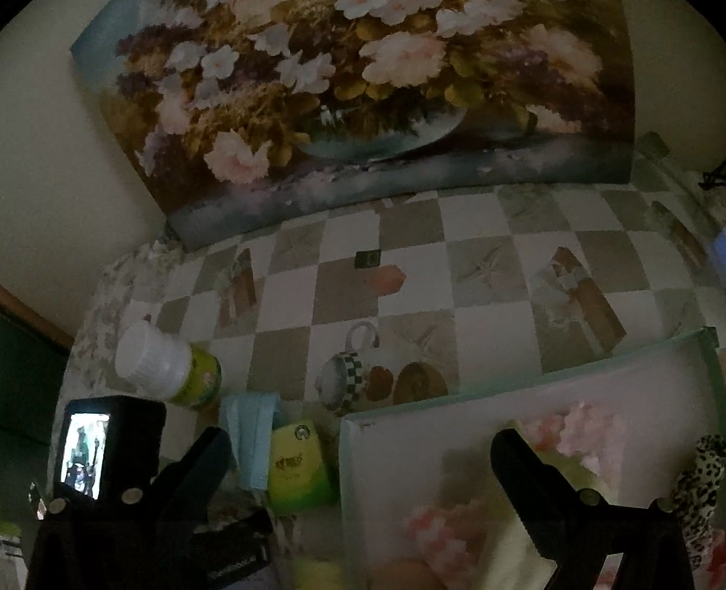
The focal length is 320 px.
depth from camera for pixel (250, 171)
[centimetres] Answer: About 31.7 centimetres
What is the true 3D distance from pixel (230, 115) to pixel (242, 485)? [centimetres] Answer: About 33.6 centimetres
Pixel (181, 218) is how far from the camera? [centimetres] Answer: About 36.7 centimetres
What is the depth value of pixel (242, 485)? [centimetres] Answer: About 17.4 centimetres
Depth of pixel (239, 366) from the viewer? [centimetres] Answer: About 27.0 centimetres
